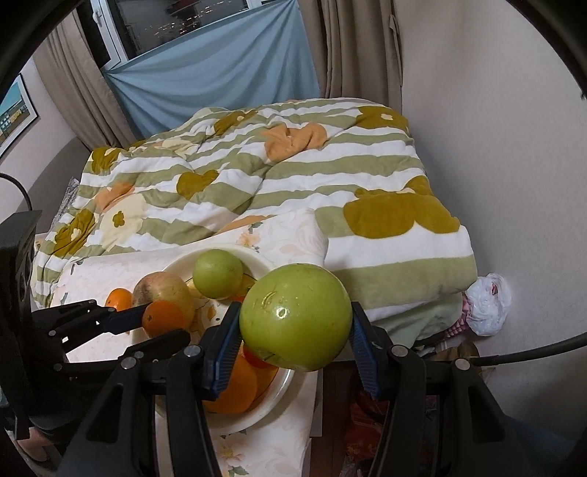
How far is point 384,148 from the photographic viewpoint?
1.953ft

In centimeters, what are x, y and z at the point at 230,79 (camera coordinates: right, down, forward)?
(-37.4, -102.3, 101.4)

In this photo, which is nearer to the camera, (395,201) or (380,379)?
(380,379)

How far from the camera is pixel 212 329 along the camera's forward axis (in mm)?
92

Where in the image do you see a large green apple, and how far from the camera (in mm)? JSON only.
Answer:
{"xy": [295, 317], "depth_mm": 88}

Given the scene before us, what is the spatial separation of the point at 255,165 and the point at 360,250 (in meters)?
0.432

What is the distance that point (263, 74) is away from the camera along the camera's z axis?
1.007 m

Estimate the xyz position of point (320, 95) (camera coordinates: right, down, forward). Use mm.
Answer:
(157, -905, 1084)

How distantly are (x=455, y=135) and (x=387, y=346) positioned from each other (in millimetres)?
775

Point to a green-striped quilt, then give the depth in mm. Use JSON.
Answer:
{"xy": [275, 176], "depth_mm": 653}

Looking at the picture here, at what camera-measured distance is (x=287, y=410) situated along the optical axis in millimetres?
161

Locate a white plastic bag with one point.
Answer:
[488, 305]

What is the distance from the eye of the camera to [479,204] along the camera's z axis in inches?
18.76

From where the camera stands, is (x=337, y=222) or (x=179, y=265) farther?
(x=337, y=222)

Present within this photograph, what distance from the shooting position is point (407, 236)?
34.3 cm

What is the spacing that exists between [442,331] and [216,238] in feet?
1.896

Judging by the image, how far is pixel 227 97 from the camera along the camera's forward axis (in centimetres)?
111.9

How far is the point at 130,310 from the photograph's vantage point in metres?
0.145

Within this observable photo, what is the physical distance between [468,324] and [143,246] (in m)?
0.930

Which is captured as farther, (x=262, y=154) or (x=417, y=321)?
(x=262, y=154)
